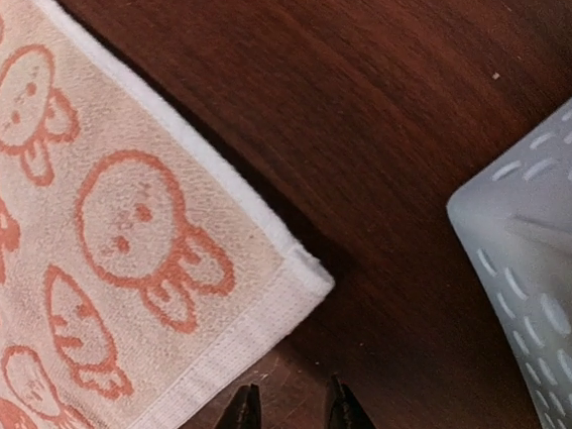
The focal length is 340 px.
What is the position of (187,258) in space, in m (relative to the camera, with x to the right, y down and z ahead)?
(-0.033, 0.015, 0.110)

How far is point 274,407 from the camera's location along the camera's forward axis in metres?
0.115

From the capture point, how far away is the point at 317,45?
97 mm

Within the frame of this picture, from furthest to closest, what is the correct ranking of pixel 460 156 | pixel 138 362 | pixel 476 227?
pixel 138 362 > pixel 460 156 > pixel 476 227

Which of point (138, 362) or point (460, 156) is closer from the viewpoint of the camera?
point (460, 156)

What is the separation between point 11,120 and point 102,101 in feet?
0.183

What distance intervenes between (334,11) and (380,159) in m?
0.050

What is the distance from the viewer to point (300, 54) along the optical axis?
0.323 feet

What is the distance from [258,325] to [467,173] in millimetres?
83

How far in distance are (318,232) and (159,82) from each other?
2.86 inches

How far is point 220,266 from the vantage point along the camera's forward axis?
11.0cm

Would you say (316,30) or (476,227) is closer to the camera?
(476,227)

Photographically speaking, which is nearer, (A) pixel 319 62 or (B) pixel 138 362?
(A) pixel 319 62

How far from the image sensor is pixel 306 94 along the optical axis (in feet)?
0.328

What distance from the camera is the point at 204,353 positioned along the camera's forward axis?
11.4 centimetres

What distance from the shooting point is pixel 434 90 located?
0.311 feet

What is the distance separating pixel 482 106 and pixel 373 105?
0.120ft

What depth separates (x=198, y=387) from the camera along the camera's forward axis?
0.117 m

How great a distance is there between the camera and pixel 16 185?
116mm

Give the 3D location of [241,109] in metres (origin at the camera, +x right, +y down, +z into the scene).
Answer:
(-0.014, -0.033, 0.103)

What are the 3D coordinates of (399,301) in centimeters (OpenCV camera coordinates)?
(3.7, 2.8, 10.4)

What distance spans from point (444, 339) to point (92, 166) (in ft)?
0.462

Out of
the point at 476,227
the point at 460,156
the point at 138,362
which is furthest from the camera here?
the point at 138,362
